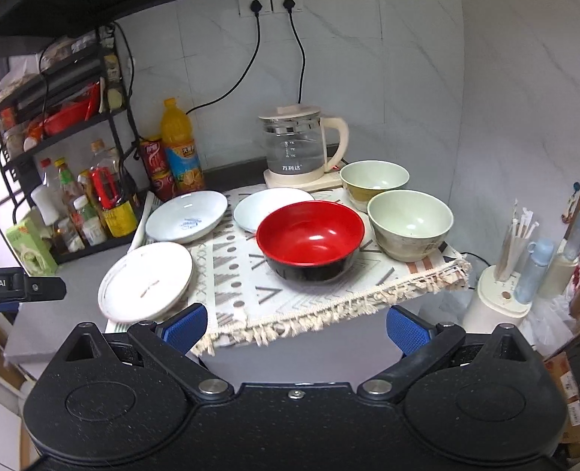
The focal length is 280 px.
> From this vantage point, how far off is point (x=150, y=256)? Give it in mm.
Roughly 507 millimeters from the viewpoint.
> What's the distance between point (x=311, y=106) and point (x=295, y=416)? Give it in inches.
It's about 27.0 inches.
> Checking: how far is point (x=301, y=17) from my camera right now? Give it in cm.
The camera is 58.8 centimeters from point (x=301, y=17).
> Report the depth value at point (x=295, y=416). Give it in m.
I'd estimate 0.047 meters.
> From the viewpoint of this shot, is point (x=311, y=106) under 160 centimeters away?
yes
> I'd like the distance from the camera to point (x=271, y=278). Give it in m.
It's about 0.454 meters away.
